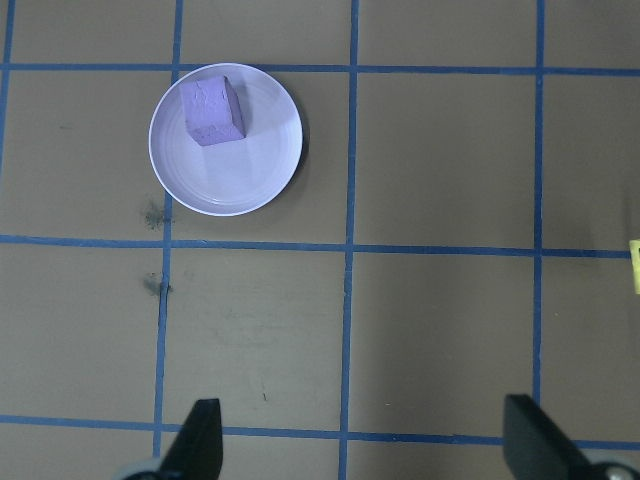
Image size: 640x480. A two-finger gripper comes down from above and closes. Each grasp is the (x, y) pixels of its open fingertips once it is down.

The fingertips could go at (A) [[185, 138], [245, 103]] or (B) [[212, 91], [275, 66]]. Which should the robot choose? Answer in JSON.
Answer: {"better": "A", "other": "finger_hits_object"}

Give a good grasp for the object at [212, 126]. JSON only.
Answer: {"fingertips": [[182, 122], [246, 102]]}

